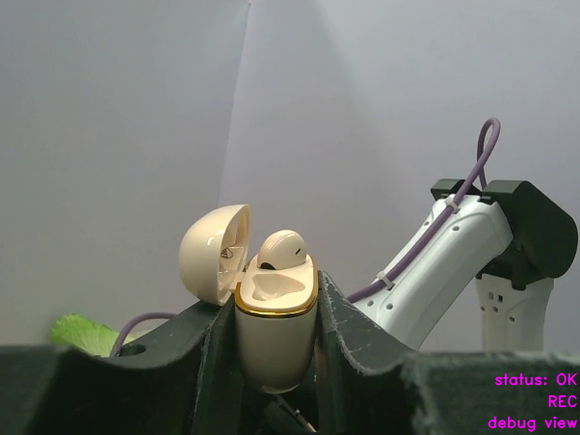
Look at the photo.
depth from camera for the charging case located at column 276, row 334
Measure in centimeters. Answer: 10.5 centimetres
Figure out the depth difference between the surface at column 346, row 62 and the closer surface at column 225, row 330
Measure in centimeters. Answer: 80.0 centimetres
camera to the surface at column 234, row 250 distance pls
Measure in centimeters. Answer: 11.9 centimetres
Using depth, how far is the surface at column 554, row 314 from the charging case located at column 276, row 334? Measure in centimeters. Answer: 74.7 centimetres
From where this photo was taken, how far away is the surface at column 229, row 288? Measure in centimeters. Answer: 11.2 centimetres
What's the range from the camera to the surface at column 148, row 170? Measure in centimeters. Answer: 86.1 centimetres
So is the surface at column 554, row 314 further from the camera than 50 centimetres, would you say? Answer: yes
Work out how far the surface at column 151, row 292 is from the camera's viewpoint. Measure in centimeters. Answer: 92.5 centimetres
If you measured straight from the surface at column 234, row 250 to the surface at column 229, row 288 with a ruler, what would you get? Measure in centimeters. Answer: 1.3 centimetres
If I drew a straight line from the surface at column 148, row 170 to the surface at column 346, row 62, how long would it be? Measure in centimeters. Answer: 52.5 centimetres
